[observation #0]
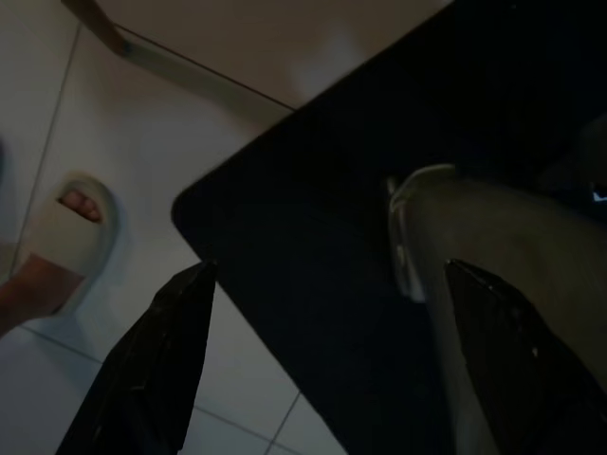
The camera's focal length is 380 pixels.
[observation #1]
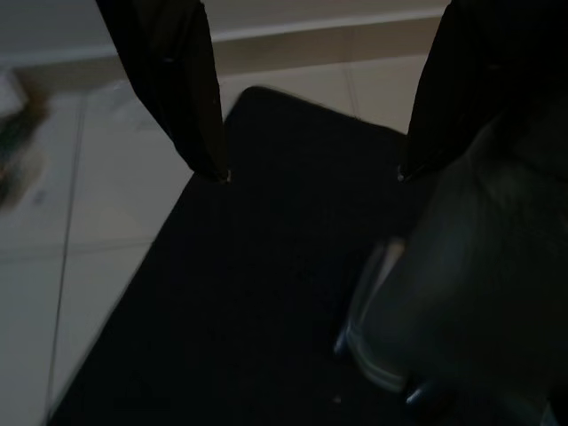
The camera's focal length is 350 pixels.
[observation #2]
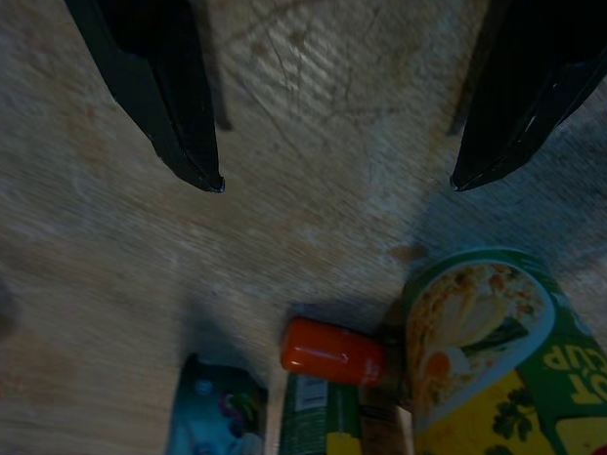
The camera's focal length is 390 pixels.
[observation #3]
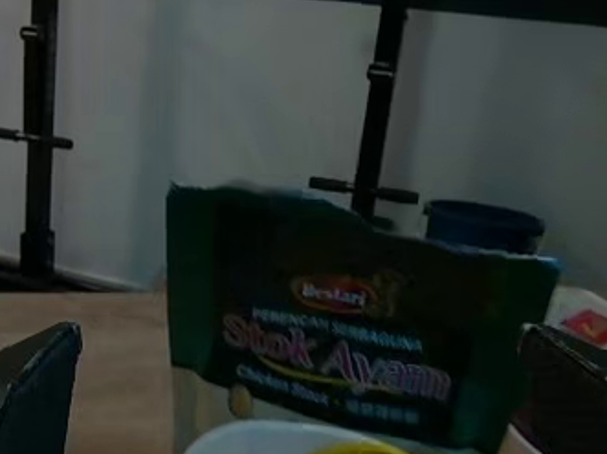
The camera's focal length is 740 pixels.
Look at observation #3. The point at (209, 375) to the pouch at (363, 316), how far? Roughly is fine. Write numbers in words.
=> eighty-one millimetres
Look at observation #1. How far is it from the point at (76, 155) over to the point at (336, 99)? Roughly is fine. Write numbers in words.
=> five hundred eighty-one millimetres
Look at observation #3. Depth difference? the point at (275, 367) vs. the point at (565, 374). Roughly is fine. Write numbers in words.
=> two hundred twenty-five millimetres
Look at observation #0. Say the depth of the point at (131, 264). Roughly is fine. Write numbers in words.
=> six hundred thirty-six millimetres
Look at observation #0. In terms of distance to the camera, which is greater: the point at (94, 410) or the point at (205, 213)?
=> the point at (205, 213)
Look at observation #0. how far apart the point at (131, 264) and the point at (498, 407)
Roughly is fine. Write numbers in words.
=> six hundred forty-six millimetres
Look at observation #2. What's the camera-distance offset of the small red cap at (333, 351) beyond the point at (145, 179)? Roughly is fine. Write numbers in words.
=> fifty-five millimetres
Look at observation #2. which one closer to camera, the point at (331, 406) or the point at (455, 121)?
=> the point at (455, 121)
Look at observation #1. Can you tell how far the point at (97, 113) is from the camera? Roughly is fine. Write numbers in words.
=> seven hundred eighty-nine millimetres
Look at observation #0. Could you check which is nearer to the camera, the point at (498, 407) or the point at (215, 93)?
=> the point at (498, 407)
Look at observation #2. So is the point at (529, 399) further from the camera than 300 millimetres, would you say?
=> no
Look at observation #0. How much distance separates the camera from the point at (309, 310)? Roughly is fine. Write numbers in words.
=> six hundred fifty-seven millimetres
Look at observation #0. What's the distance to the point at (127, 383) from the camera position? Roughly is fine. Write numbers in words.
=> sixty-six millimetres
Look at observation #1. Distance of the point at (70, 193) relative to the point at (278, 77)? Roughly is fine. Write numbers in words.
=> five hundred thirteen millimetres
